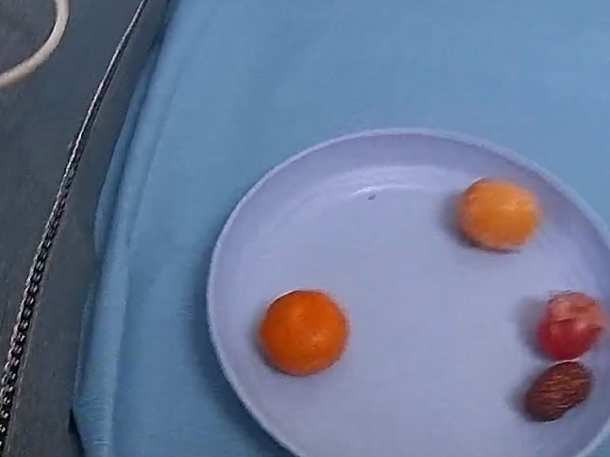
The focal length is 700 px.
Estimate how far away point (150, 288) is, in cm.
31.8
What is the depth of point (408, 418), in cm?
30.0
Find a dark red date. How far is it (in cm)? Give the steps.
Position in the image: (557, 392)
Opposite edges: (524, 413), (587, 370)
Size in the image = sqrt((587 - 524)^2 + (413 - 370)^2) = 76 px
True size ≈ 3.4 cm
Depth = focal length * true size / size in the image = 700 * 3.4 / 76 = 31.3 cm
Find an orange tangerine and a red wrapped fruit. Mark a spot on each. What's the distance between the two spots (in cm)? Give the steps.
Orange tangerine: pixel (305, 332), depth ≈ 29.2 cm
Red wrapped fruit: pixel (571, 326), depth ≈ 30.6 cm
Gap across the image ≈ 12.0 cm
Depth gap = 30.6 - 29.2 = 1.4 cm
Distance = sqrt(gap across the image^2 + depth gap^2) = sqrt(12.0^2 + 1.4^2) = 12.1 cm
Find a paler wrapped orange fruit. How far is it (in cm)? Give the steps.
Position in the image: (499, 212)
Opposite edges: (456, 201), (537, 230)
Size in the image = sqrt((537 - 456)^2 + (230 - 201)^2) = 86 px
True size ≈ 4.4 cm
Depth = focal length * true size / size in the image = 700 * 4.4 / 86 = 35.8 cm
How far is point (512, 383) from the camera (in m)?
0.311
